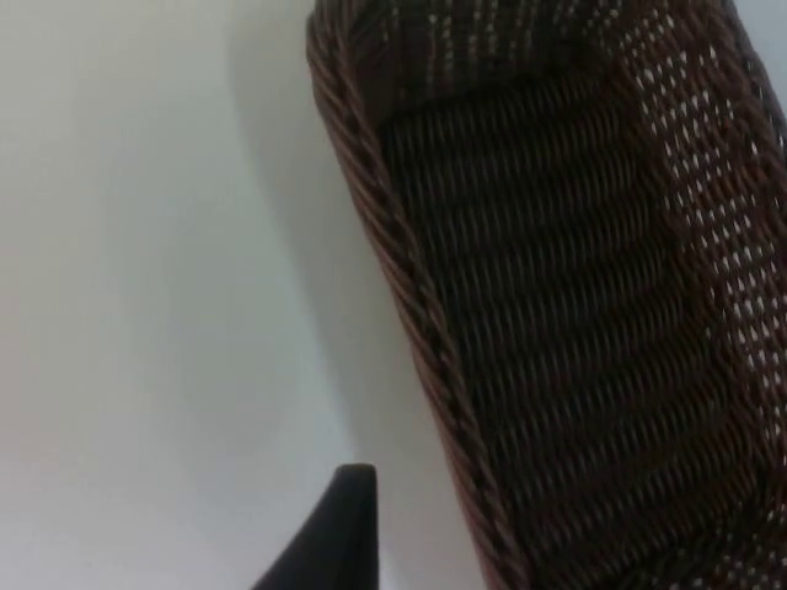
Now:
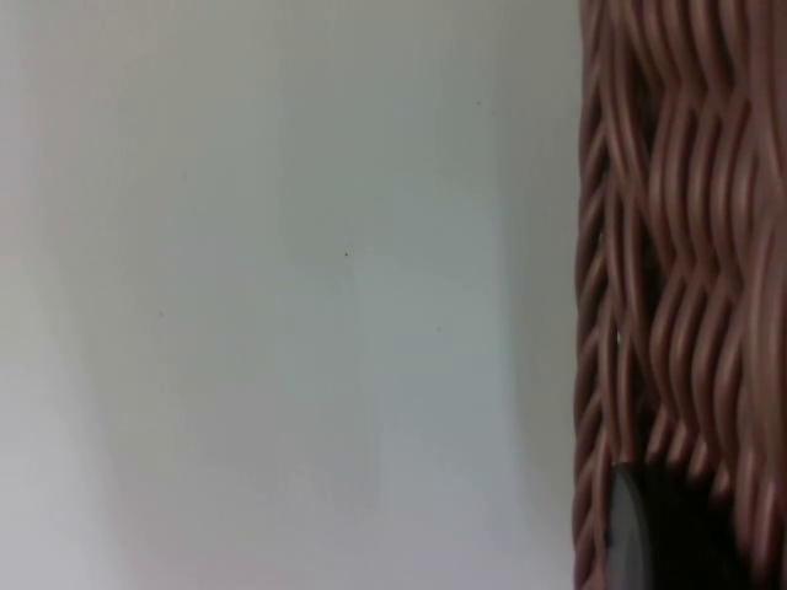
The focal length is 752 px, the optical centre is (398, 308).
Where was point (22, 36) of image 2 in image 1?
[258, 248]
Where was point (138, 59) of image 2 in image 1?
[327, 261]
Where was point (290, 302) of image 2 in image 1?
[424, 429]
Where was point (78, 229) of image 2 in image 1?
[282, 370]
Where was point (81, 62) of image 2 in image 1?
[292, 263]
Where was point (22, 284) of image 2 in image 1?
[244, 408]
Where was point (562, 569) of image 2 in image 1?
out of view
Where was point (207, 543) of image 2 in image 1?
out of view
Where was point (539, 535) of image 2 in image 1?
out of view
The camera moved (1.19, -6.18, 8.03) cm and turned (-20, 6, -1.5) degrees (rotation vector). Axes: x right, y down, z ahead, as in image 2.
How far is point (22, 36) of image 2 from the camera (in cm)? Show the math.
Match in image 1: (258, 248)
Lens distortion: small
With the camera's turn undone = (258, 248) rotated by (20, -6, 1.5) degrees = (161, -47)
Disparity in x = 161 - 22 = 139 px
Pixels from centre = 161 - 398 = -237 px
Depth = (focal length · move right - pixels from centre · move ahead) / disparity = (752 · 1.19 - (-237) · 8.03) / 139 = (894.88 - (-1903.11)) / 139 = 2797.99 / 139 = 20.1 cm
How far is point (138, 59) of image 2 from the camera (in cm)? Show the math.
Match in image 1: (327, 261)
Lens distortion: small
With the camera's turn undone = (327, 261) rotated by (20, -6, 1.5) degrees = (241, -27)
Disparity in x = 241 - 138 = 103 px
Pixels from centre = 241 - 398 = -157 px
Depth = (focal length · move right - pixels from centre · move ahead) / disparity = (752 · 1.19 - (-157) · 8.03) / 103 = (894.88 - (-1260.71)) / 103 = 2155.59 / 103 = 20.9 cm
